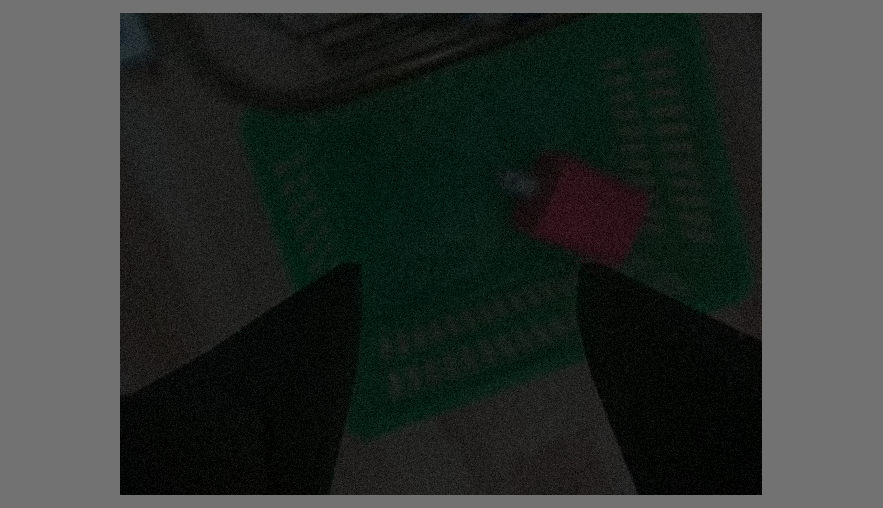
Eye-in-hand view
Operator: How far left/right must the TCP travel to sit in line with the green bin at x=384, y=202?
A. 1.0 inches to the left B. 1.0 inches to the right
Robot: A
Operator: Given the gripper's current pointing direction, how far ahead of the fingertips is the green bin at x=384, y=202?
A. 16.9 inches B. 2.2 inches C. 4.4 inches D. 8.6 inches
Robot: C
